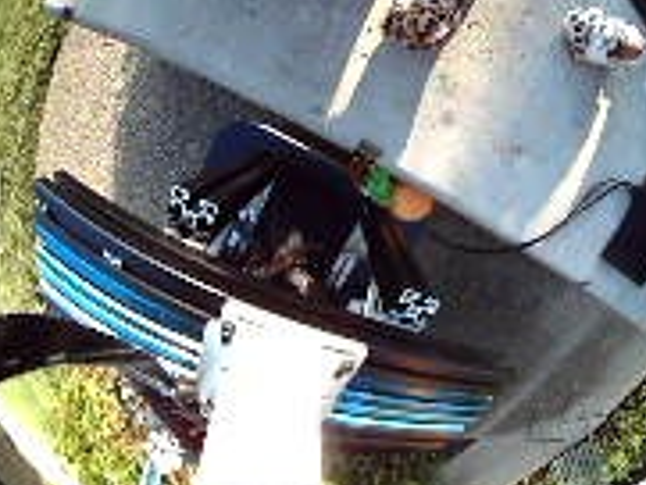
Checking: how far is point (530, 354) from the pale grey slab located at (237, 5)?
Somewhere around 192.8cm.
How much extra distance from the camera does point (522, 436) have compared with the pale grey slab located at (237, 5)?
It's 150.0cm farther away.
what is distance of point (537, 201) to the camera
It's 36.0cm away.
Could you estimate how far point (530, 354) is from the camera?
About 123.8cm.
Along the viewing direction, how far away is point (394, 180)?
It's roughly 48.1cm from the lens.
